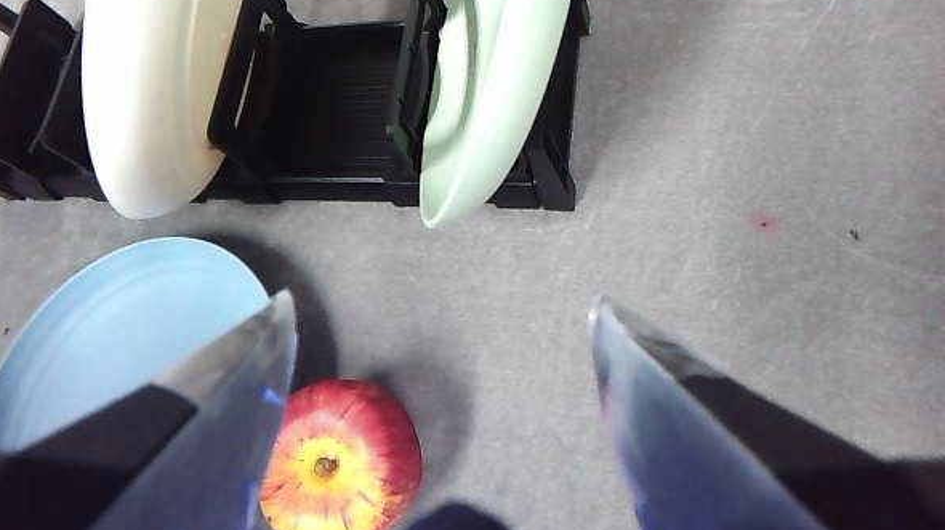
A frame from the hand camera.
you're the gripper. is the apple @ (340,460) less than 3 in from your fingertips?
Nope

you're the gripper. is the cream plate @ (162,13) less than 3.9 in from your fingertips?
Nope

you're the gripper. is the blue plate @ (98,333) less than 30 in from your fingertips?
Yep

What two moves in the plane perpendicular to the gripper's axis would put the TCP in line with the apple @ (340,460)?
Left 1.7 in, down 5.6 in

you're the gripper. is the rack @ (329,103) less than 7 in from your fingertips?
Nope

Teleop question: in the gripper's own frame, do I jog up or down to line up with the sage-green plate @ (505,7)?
Up

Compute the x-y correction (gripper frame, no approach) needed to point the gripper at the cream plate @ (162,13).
Left 4.4 in, up 1.1 in

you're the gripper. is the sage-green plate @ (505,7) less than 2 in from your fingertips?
Nope

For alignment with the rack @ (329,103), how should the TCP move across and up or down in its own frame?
Left 2.8 in, down 1.7 in

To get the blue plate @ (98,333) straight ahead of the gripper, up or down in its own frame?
Down

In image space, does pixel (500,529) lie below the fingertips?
Yep

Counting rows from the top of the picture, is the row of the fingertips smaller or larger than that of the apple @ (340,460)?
Smaller

